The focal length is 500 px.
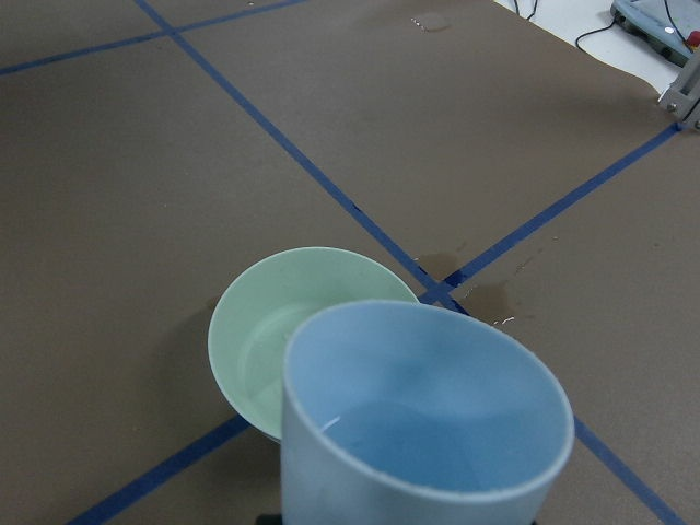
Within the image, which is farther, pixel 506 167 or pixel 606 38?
pixel 606 38

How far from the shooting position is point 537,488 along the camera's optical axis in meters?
0.109

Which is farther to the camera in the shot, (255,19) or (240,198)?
(255,19)

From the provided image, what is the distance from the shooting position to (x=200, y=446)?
0.886 ft

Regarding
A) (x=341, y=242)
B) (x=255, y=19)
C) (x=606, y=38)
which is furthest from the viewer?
(x=606, y=38)

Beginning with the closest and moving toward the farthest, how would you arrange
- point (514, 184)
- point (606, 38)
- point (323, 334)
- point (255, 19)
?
point (323, 334), point (514, 184), point (255, 19), point (606, 38)

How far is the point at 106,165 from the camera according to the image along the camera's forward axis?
0.394 meters

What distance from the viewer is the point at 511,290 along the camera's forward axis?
1.184ft

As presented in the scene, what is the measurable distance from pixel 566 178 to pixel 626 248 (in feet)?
0.274

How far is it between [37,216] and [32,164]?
5.7 centimetres

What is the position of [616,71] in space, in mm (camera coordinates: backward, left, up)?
(-578, -306, 217)

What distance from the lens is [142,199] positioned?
37.6 cm

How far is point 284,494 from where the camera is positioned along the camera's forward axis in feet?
0.405

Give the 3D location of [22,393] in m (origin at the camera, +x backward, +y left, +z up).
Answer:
(-0.277, 0.181, -0.073)

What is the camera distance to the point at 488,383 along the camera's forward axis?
0.493 feet

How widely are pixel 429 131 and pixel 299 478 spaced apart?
15.81 inches

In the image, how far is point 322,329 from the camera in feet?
0.460

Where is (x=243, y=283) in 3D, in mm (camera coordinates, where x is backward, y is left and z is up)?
(-287, 61, -13)

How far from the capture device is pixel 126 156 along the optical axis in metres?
0.403

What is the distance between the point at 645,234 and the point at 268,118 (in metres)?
0.336

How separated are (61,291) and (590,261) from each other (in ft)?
1.224

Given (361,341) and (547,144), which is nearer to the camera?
(361,341)

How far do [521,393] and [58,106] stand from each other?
449 millimetres
